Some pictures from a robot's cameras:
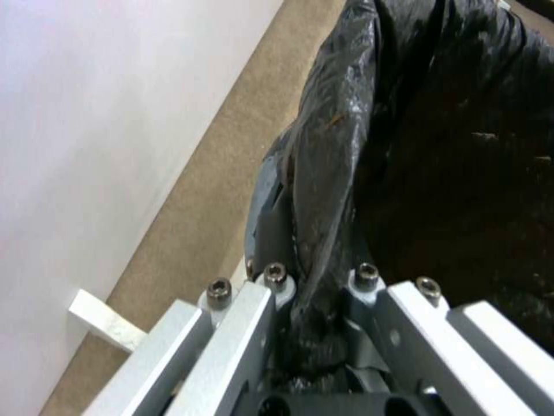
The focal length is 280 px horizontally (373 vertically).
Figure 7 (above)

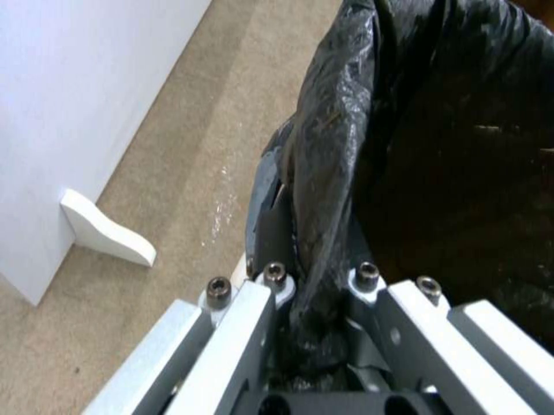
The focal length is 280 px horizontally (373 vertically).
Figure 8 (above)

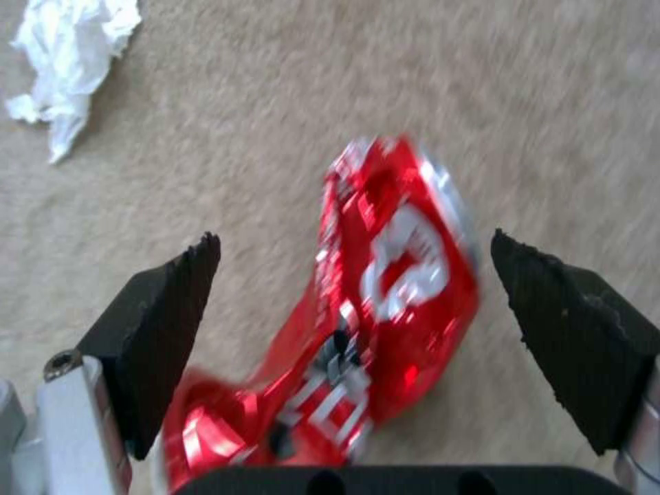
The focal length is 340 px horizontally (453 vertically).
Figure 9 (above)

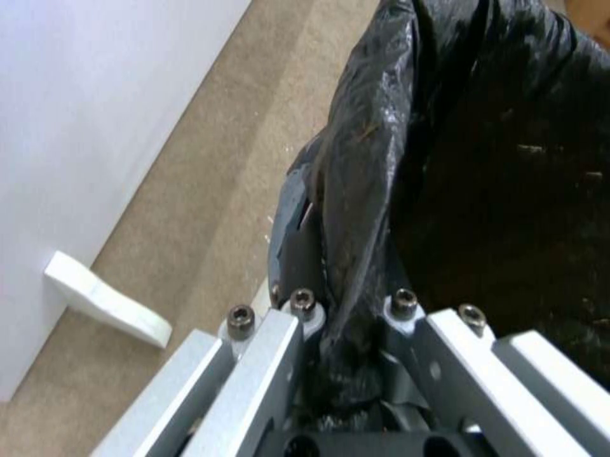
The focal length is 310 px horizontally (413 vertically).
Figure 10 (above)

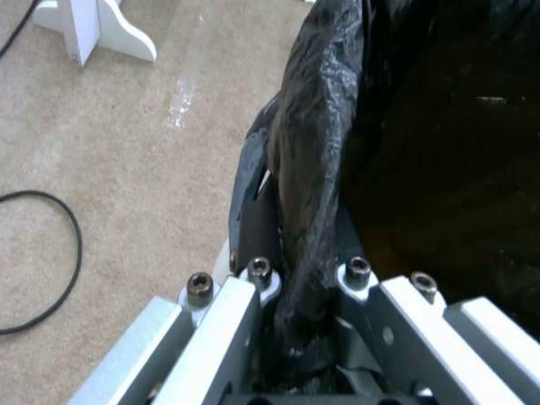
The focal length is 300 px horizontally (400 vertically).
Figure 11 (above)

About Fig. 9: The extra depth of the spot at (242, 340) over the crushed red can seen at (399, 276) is 4 cm.
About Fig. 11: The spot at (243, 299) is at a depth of 8 cm.
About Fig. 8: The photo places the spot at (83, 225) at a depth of 48 cm.
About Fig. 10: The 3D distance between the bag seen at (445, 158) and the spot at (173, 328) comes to 43 cm.
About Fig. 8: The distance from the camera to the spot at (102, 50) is 47 cm.
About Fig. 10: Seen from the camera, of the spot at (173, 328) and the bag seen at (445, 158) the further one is the spot at (173, 328).
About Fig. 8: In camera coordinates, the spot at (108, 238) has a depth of 49 cm.
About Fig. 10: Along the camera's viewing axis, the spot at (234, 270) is 53 cm out.
